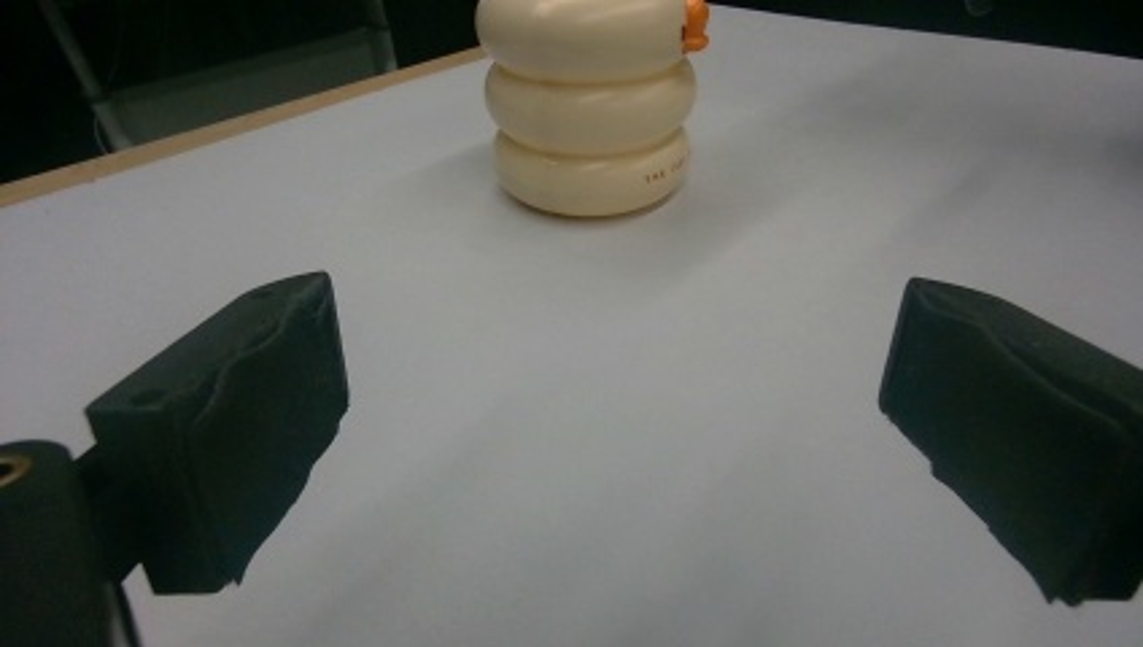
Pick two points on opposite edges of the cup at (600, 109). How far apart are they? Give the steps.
Physical span ≈ 9.4 cm
Endpoints: (489, 109), (691, 109)
Apparent span = 691 - 489 = 202 px
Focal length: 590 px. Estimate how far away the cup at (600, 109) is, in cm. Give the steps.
Distance from the camera = focal length · physical span / apparent span = 590 · 9.4 / 202 = 27.5 cm
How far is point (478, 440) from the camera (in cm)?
18.7
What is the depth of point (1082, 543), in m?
0.062
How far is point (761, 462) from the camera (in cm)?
17.7
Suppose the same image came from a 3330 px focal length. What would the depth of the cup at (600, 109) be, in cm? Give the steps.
Distance from the camera = focal length · physical span / apparent span = 3330 · 9.4 / 202 = 155.0 cm
